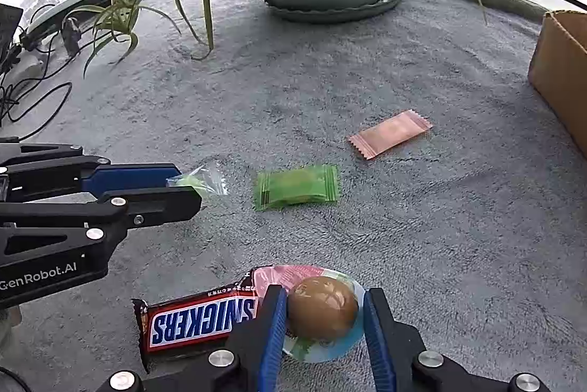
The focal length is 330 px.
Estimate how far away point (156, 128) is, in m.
0.23
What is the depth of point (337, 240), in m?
0.17
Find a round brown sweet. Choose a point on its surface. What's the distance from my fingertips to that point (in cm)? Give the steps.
Where the fingertips would meet: pixel (323, 303), depth: about 12.9 cm
Round brown sweet: pixel (320, 305), depth: about 11.3 cm
Forward = object depth - fingertip depth = 11.3 - 12.9 = -1.6 cm
Right of the fingertips: about -0.1 cm
Down from the fingertips: about -0.4 cm
Straight-line distance = sqrt(forward^2 + right^2 + down^2) = sqrt((-1.6)^2 + (-0.1)^2 + (-0.4)^2) = 1.7 cm
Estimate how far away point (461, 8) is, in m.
0.27
